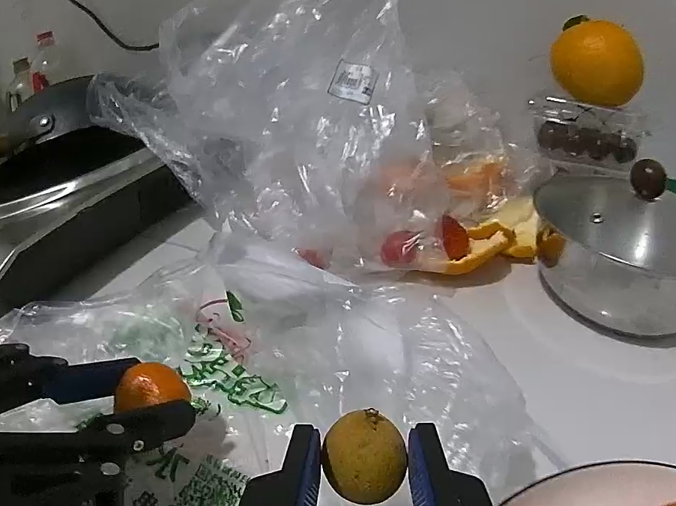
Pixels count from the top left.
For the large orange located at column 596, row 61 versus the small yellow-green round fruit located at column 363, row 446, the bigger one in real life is the large orange.
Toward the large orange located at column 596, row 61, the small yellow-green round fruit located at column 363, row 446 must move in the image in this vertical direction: up.
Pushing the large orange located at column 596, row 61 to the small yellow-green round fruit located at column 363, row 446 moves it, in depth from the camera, closer
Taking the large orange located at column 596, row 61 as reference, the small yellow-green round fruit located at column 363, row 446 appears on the left side in the photo.
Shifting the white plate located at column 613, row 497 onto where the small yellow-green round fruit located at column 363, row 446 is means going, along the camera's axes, 10.8cm to the left, 4.5cm up and 5.4cm back.
